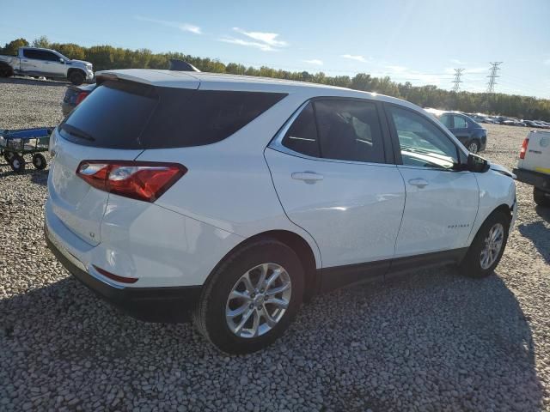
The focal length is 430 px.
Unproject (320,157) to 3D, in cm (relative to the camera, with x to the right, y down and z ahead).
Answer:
(32, -33, 297)

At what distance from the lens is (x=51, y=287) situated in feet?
11.4

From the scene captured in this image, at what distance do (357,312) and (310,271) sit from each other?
0.83 metres

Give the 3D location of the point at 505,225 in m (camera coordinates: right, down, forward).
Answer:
(2.54, 0.21, 4.76)

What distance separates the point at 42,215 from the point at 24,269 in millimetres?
1457

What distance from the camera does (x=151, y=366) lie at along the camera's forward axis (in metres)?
2.71

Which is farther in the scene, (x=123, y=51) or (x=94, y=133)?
(x=123, y=51)

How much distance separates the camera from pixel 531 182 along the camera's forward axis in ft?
26.0

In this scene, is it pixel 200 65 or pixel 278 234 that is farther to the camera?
pixel 200 65

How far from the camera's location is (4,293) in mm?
3297

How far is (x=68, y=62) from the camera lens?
2580 cm

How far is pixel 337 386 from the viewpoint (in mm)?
2719

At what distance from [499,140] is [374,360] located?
2607 centimetres

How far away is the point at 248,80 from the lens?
2979 millimetres

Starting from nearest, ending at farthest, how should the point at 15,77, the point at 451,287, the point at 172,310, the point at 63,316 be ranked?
1. the point at 172,310
2. the point at 63,316
3. the point at 451,287
4. the point at 15,77

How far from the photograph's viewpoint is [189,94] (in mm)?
2539

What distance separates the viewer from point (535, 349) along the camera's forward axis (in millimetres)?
3434

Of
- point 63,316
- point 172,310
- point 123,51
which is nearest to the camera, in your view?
point 172,310

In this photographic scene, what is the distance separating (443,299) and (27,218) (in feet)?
14.8

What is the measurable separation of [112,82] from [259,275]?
5.36 ft

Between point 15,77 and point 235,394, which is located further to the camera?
point 15,77

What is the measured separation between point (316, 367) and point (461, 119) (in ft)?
41.5

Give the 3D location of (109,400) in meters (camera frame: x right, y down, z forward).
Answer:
(-0.91, 1.07, 2.38)
